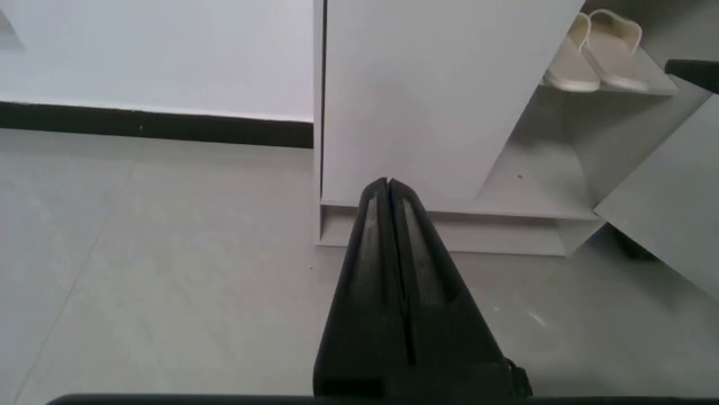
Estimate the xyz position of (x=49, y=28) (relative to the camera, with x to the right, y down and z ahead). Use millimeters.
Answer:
(-526, -307, 622)

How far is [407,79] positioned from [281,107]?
41.2 cm

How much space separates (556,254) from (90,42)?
95.6cm

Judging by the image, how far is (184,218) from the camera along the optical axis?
692mm

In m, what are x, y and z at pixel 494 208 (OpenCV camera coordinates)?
(0.230, 0.001, 0.611)

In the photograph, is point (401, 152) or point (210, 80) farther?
point (210, 80)

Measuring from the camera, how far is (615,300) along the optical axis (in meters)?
0.695

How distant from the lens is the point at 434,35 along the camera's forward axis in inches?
14.31

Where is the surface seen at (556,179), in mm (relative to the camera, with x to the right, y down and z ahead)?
(360, -52, 655)

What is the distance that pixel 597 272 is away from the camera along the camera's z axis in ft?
2.380

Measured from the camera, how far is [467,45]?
1.225ft

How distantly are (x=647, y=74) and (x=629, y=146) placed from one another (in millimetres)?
110

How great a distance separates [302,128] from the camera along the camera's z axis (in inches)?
30.72

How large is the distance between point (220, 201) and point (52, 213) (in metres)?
0.300

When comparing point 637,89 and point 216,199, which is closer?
point 637,89

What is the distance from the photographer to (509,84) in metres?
0.411

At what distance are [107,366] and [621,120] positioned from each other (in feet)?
2.879

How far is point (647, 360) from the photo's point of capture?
63.5 centimetres

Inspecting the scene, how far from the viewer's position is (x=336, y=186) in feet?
1.777

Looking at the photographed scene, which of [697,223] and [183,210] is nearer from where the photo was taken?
[697,223]

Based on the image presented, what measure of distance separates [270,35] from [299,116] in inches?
6.84
